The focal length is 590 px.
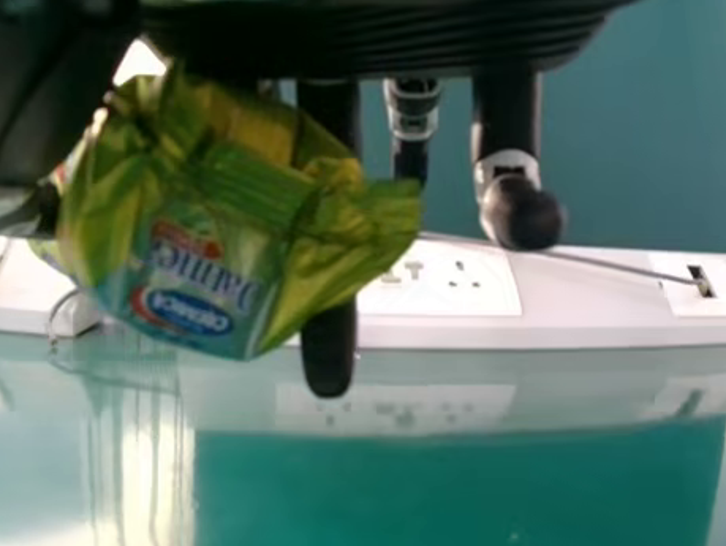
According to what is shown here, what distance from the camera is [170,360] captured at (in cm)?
41.0

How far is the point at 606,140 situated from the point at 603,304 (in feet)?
0.677

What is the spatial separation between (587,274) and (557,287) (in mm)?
45

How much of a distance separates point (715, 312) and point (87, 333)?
61.3 cm

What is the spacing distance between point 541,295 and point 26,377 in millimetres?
434

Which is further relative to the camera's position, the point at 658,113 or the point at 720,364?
the point at 658,113

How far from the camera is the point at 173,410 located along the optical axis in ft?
1.055

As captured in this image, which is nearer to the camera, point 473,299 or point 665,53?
point 473,299

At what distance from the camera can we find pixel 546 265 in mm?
573

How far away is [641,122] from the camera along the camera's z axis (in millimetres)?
639

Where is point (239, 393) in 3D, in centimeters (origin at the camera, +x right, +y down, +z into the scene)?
(-7.6, 7.5, 35.9)

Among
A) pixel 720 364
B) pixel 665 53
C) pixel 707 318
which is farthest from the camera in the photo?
pixel 665 53

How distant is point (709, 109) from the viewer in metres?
0.652

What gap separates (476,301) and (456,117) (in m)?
0.205

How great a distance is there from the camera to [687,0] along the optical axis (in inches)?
25.14

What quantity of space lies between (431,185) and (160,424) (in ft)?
1.295

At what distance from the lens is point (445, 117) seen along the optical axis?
23.93 inches

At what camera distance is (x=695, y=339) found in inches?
21.45

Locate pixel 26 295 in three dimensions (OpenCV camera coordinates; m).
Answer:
(-0.299, 0.023, 0.482)

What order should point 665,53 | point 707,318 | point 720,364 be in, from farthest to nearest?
point 665,53, point 707,318, point 720,364

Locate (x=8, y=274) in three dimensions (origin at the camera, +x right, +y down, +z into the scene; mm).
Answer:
(-325, 5, 493)

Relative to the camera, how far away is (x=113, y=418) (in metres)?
0.301
